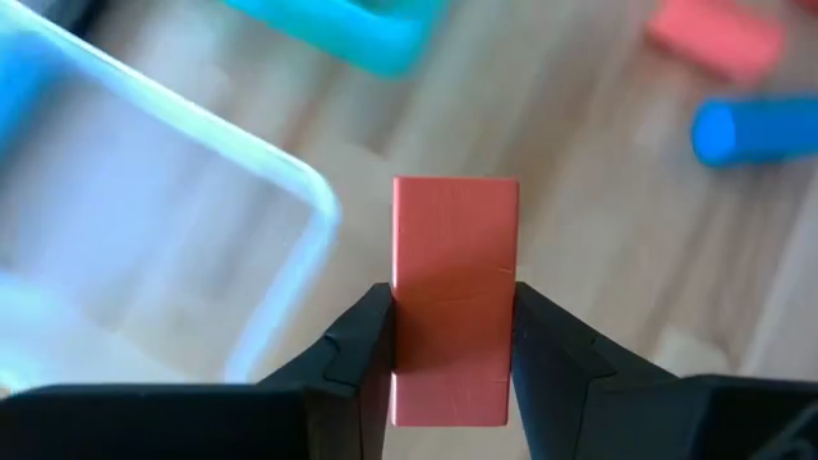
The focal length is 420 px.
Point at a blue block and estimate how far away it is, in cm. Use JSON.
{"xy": [759, 129], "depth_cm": 20.8}
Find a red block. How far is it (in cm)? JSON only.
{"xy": [455, 212], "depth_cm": 9.1}
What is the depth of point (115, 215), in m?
0.223
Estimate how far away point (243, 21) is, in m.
0.239
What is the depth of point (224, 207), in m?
0.225
